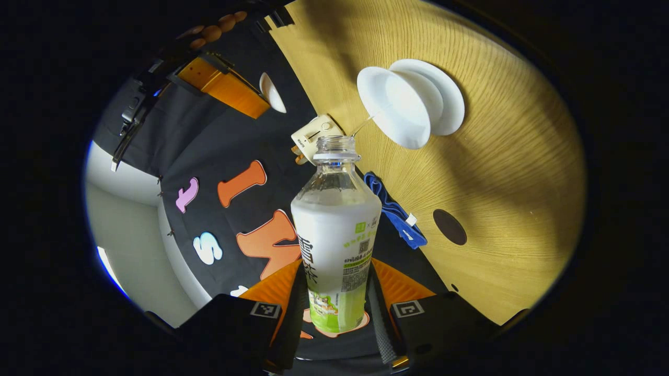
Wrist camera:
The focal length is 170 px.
### i need the depth for pixel <429, 208>
Round it.
29 cm.

### Along the viewing direction, how far away is pixel <362, 136>? Round it.
39 cm.

### Quick one: depth of pixel <341, 307>? Round it.
10 cm.

### Depth difference? pixel <236, 241> vs. pixel <477, 172>. Round it.
55 cm.

### Which is closer: pixel <305, 149>, pixel <343, 182>?
Pixel <343, 182>.

### In the actual world, pixel <305, 149> is how far from pixel <477, 172>? Round it.
49 cm.

